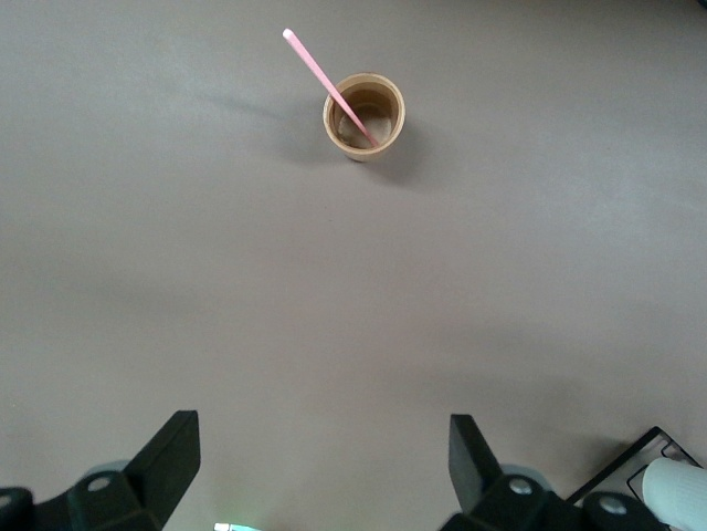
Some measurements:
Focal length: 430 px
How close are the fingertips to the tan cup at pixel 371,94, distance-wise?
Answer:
Right now, the tan cup at pixel 371,94 is 405 mm from the gripper tips.
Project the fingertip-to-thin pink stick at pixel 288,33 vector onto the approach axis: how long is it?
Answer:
Only counting the approach direction, the thin pink stick at pixel 288,33 is forward of the fingertip plane by 201 mm.
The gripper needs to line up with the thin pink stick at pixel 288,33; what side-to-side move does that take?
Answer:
The TCP must translate sideways to align with the thin pink stick at pixel 288,33, by 41 mm left.
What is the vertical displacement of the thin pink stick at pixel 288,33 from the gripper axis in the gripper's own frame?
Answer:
From the hand camera's perspective, the thin pink stick at pixel 288,33 is offset from the gripper centerline by 224 mm up.
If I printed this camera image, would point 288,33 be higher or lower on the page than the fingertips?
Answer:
Point 288,33 is higher in the camera image.
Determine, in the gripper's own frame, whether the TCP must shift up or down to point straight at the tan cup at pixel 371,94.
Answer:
For pointing at the tan cup at pixel 371,94, the required vertical shift in the tool frame is up.
